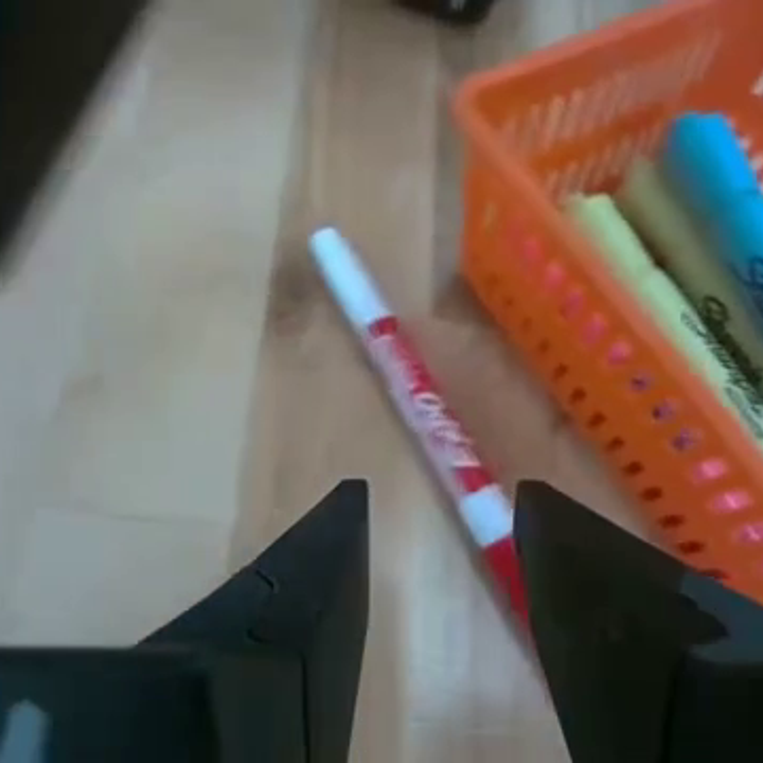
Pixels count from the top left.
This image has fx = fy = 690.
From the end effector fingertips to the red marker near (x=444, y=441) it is 0.053 m.
